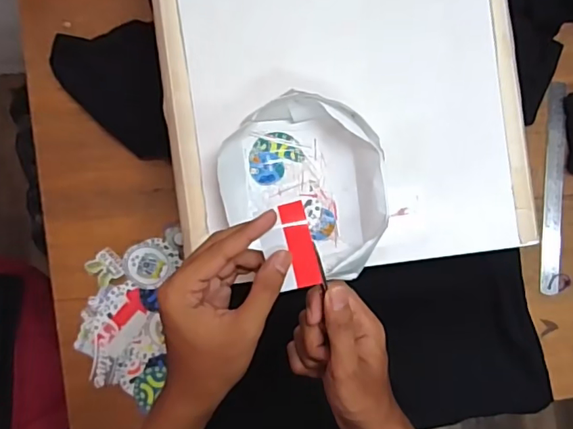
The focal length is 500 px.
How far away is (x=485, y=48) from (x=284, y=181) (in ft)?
0.92

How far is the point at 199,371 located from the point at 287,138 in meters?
0.29

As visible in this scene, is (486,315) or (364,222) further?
(486,315)

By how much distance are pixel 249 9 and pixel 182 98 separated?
0.12 metres

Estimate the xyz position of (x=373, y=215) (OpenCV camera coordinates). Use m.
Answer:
(0.092, 0.002, 0.517)

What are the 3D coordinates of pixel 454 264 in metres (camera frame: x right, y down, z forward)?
(0.233, 0.070, 0.669)

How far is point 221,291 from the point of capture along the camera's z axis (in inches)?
16.04

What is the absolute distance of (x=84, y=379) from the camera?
0.67m

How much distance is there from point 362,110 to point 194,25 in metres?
0.20

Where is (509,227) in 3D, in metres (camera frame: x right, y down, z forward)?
(0.257, 0.015, 0.557)

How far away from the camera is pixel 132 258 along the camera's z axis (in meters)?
0.69

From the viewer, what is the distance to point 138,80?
28.01 inches

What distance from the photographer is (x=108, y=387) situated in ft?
2.21

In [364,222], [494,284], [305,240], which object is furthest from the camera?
[494,284]

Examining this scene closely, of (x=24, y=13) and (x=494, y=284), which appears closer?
(x=494, y=284)

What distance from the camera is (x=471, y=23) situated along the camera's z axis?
1.924 feet

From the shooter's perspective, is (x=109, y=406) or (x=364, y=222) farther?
(x=109, y=406)

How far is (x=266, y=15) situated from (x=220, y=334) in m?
0.38

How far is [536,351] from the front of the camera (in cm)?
68.3

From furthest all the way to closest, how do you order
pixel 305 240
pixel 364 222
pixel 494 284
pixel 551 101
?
pixel 551 101 → pixel 494 284 → pixel 364 222 → pixel 305 240

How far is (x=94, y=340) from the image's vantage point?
67.8cm

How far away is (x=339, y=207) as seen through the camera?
550mm

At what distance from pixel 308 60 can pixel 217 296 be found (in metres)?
0.30
